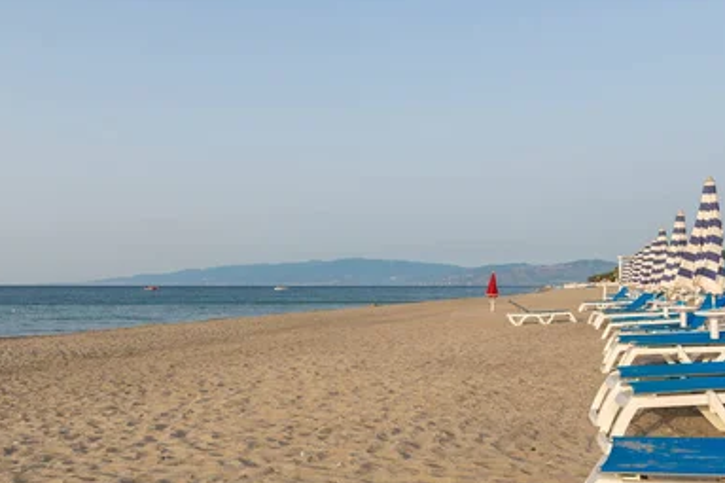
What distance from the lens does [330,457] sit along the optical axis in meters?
5.07

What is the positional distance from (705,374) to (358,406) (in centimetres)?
288

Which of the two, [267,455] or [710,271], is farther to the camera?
[710,271]

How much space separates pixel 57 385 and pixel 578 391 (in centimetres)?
614

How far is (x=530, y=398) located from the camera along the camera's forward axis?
7277 millimetres

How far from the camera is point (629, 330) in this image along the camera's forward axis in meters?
10.5

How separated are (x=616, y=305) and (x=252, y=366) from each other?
8.43m

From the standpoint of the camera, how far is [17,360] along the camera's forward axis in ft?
44.7

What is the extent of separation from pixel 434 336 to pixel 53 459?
10.7 metres

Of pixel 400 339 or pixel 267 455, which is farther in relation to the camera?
pixel 400 339

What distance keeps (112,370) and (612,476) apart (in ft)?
31.3

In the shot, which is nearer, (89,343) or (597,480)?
(597,480)

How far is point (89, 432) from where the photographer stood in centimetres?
633

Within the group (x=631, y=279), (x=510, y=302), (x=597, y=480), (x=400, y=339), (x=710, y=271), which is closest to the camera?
(x=597, y=480)

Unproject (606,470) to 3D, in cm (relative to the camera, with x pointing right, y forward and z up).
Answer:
(91, 300, -86)

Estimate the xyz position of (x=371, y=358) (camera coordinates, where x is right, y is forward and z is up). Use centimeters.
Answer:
(13, 1144, -168)

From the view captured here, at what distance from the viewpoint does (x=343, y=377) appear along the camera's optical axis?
9.16 metres

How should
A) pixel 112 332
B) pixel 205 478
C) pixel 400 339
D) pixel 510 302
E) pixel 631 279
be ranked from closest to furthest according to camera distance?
1. pixel 205 478
2. pixel 400 339
3. pixel 112 332
4. pixel 631 279
5. pixel 510 302

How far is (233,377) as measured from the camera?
964 centimetres

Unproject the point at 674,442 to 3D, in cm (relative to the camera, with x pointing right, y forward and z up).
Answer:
(131, 338, -85)

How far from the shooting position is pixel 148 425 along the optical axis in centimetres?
655

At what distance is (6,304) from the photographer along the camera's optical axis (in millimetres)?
56276

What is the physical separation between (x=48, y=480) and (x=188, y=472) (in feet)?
2.75
